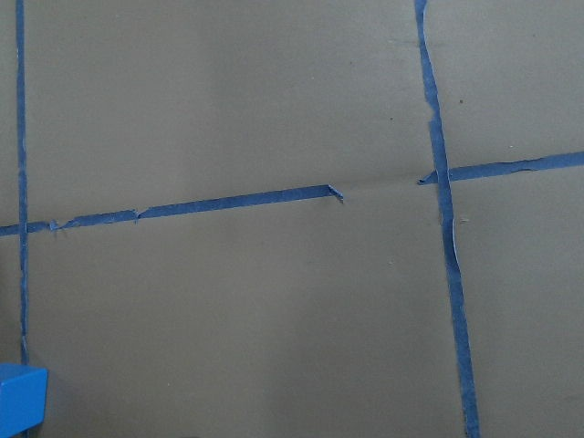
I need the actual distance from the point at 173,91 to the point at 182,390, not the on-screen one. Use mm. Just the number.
268
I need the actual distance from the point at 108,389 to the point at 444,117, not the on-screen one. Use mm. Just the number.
373
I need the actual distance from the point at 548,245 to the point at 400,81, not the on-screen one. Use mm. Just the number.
170
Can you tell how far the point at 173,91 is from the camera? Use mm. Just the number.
393
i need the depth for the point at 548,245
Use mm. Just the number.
310
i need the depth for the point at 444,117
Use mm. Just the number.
336
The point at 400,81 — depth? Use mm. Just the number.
347
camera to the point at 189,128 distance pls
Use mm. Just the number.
386
